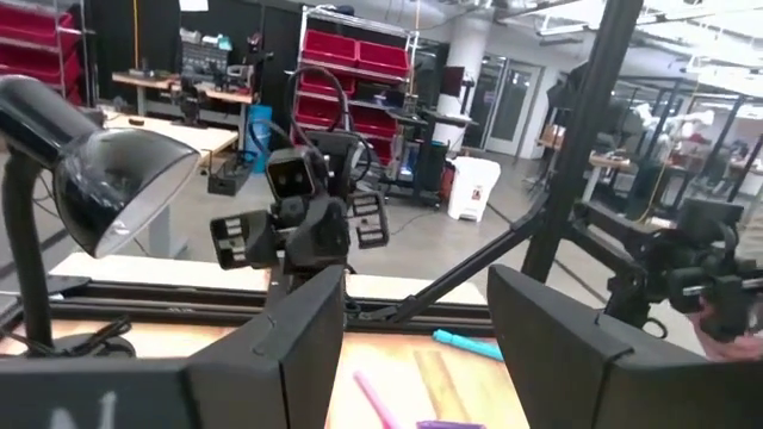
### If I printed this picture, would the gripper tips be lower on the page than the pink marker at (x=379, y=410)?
No.

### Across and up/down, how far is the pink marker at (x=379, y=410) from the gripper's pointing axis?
Left: 1.7 cm, down: 32.6 cm.

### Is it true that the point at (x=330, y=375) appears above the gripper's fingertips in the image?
No.

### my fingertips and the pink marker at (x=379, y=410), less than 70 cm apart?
Yes.

